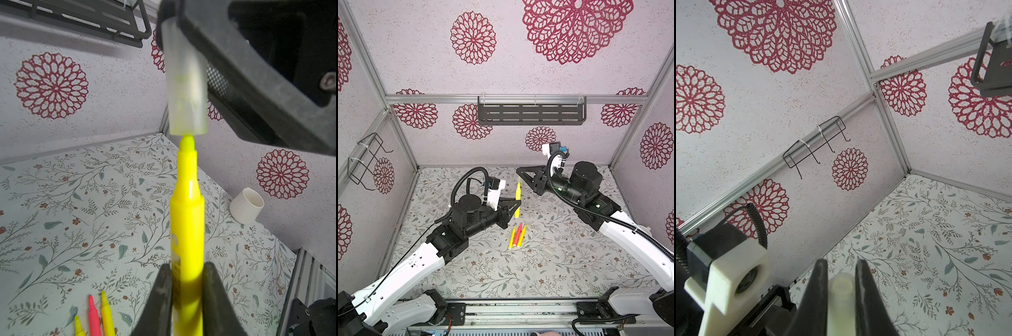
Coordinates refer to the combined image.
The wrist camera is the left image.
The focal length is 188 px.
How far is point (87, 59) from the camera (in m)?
0.52
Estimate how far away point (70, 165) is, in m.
0.55
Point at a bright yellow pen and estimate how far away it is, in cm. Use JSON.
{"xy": [187, 221], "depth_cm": 7.6}
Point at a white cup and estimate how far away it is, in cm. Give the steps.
Pixel: (245, 204)
Opposite edges: (234, 219), (259, 194)
Size in the image = sqrt((259 - 234)^2 + (219 - 194)^2) = 35 px
Real size: about 11.9 cm
Depth = focal length * real size / size in the image = 188 * 11.9 / 35 = 63.9 cm
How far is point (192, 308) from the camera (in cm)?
6.5
